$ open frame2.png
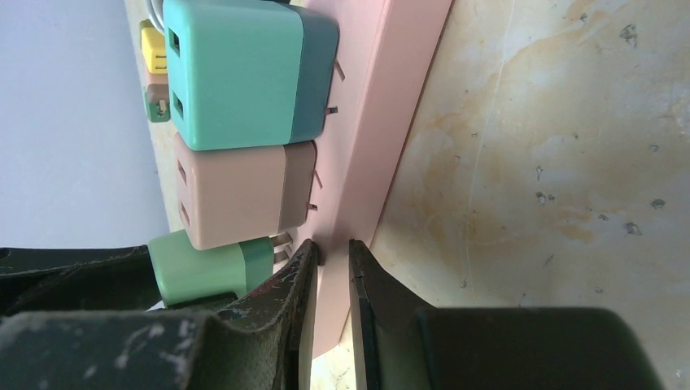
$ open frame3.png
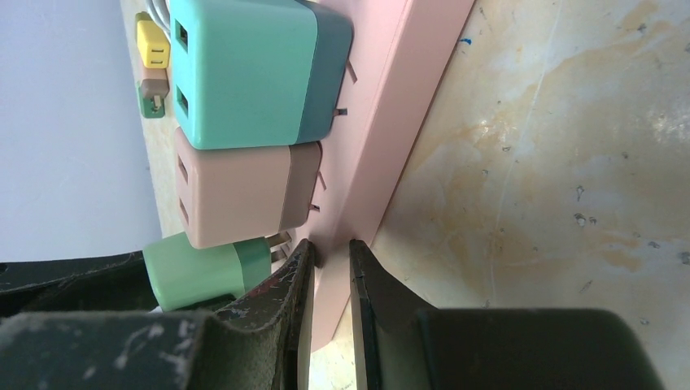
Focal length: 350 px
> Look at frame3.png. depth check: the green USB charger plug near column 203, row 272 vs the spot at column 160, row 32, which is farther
My answer is the spot at column 160, row 32.
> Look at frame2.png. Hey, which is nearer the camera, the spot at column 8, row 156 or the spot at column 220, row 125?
The spot at column 220, row 125 sits closer.
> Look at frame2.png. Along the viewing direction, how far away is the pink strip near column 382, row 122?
The depth is 117 mm.
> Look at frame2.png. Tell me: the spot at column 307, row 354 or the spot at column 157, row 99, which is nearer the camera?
The spot at column 307, row 354 sits closer.
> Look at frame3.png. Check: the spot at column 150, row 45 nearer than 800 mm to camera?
yep
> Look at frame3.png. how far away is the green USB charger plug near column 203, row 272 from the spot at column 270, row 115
That's roughly 68 mm.
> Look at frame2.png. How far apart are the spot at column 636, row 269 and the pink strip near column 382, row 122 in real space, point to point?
My estimate is 78 mm.
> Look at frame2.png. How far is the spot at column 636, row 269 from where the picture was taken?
Around 81 mm.
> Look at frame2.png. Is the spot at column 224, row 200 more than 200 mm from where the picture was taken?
nope
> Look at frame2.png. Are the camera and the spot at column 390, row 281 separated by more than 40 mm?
yep
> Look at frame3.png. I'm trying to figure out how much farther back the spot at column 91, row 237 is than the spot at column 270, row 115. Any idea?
Depth difference is 565 mm.
